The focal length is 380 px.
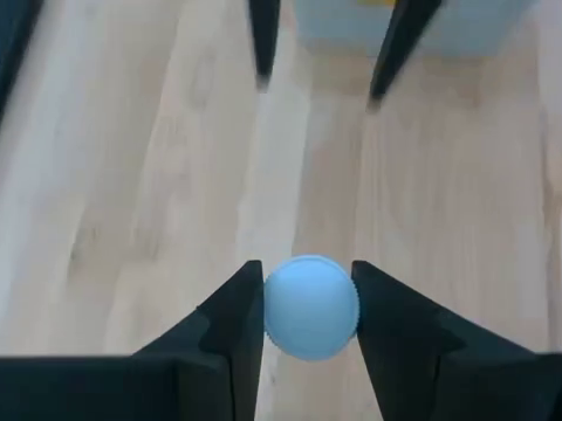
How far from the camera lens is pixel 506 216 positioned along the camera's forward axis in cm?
28.9

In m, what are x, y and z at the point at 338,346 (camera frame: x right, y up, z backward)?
(0.014, -0.034, -0.094)

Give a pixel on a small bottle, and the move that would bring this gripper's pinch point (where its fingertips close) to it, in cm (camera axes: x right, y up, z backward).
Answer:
(310, 306), offset (-0.1, -0.4, 1.4)

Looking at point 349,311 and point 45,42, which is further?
point 45,42

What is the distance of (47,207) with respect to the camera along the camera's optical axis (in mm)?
332

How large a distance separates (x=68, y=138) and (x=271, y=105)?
0.630 ft

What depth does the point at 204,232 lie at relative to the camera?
0.31 metres

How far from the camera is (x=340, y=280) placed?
9.8cm

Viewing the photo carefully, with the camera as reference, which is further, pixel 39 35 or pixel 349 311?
pixel 39 35

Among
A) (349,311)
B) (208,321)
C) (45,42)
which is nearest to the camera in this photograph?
(208,321)

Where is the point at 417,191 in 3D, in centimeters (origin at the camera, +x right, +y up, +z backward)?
(10.8, 1.5, -30.1)

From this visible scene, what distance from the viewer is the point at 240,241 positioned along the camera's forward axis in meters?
0.30

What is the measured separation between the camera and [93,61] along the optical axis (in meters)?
0.37

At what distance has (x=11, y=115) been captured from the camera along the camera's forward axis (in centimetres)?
36.4

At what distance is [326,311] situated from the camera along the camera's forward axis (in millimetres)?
95

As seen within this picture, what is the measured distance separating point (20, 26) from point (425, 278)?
0.45 meters

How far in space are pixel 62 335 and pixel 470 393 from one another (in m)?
0.33

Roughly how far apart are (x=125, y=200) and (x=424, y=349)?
309 millimetres
